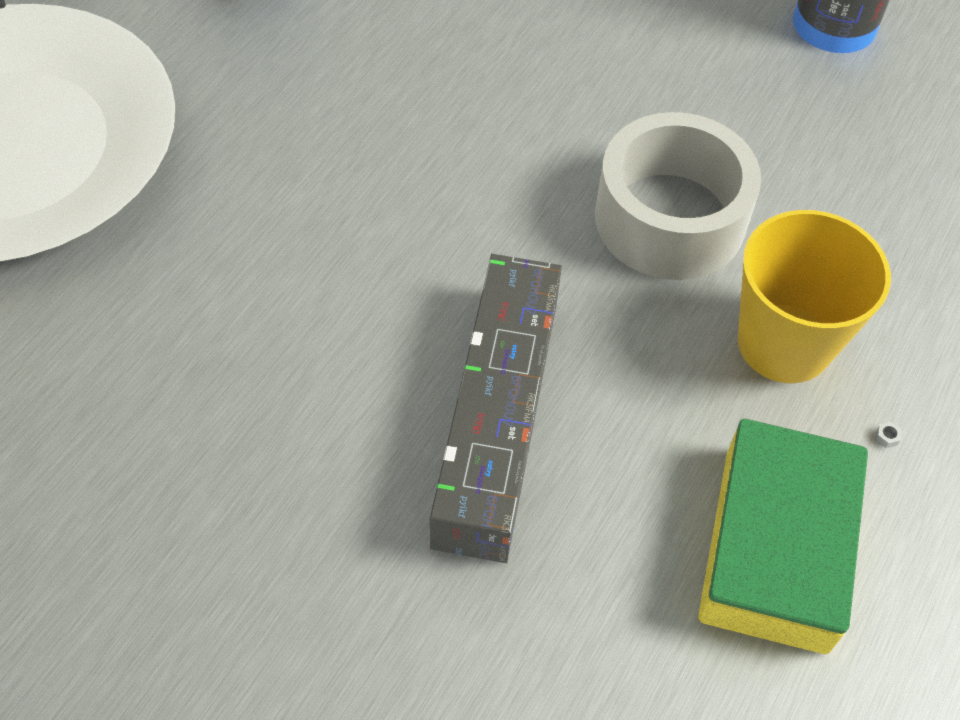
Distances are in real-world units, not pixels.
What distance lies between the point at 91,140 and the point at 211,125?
80 millimetres

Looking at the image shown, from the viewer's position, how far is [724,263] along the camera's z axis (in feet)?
2.620

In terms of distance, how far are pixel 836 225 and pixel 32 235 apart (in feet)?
1.611

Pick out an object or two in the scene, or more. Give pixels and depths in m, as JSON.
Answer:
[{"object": "box", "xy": [495, 410], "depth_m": 0.692}, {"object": "nut", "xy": [890, 429], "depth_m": 0.736}]

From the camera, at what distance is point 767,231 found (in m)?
0.724

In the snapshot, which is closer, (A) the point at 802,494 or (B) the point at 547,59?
(A) the point at 802,494

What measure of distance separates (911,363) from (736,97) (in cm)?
23.6

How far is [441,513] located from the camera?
2.157 feet

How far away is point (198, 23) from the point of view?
907mm

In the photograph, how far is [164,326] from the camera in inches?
30.14

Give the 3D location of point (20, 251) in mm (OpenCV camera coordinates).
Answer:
(-283, -67, 767)

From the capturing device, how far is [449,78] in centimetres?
88.4

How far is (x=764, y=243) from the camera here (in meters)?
0.730

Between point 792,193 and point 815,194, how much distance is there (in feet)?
0.051

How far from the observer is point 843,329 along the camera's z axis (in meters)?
0.686

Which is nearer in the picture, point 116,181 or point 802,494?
point 802,494

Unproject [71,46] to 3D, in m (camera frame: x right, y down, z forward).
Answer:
(-0.286, -0.220, 0.874)
